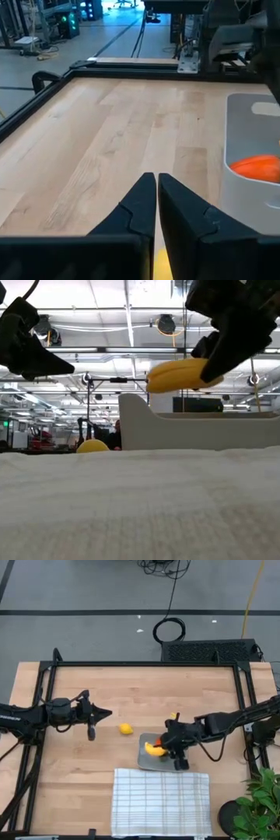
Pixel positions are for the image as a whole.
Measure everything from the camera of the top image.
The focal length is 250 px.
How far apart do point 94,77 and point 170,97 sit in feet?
0.760

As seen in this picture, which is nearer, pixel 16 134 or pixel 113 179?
pixel 113 179

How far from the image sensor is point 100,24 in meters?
5.244

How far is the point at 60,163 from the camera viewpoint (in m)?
0.377

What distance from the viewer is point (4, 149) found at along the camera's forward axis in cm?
41.6

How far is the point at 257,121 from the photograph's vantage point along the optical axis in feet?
1.252

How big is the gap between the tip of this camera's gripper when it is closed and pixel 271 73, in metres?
0.225

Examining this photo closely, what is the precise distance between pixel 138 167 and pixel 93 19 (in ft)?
18.385

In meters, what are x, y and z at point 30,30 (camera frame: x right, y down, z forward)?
(-1.667, -1.666, 3.801)

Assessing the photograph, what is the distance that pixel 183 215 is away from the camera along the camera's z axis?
6.9cm

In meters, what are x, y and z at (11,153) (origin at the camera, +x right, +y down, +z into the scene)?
(-0.209, 0.022, 0.403)

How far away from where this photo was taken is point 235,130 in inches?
15.59

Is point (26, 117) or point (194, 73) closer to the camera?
point (26, 117)

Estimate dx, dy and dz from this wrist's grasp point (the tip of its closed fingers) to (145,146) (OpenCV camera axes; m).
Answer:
(0.000, -0.010, 0.295)

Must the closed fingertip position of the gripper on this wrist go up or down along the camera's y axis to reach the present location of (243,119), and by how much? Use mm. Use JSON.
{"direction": "up", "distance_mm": 52}

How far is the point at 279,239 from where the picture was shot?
0.036 metres

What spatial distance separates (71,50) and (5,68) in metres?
0.972

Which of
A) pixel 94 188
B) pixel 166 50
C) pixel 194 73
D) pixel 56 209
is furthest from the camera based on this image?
pixel 166 50

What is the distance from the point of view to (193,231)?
0.205 ft

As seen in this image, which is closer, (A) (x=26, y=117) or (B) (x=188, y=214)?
(B) (x=188, y=214)

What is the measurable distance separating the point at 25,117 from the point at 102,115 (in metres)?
0.154

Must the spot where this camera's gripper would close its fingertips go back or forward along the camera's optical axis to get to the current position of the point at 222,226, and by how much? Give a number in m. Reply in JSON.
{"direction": "back", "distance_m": 0.047}

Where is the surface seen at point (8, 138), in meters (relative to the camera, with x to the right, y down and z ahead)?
(-0.233, -0.002, 0.441)

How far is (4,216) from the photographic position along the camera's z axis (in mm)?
297

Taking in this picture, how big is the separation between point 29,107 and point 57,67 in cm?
285.4

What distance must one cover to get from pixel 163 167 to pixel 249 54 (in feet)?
0.586

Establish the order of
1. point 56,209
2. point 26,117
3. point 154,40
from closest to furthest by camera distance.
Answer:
1. point 56,209
2. point 26,117
3. point 154,40
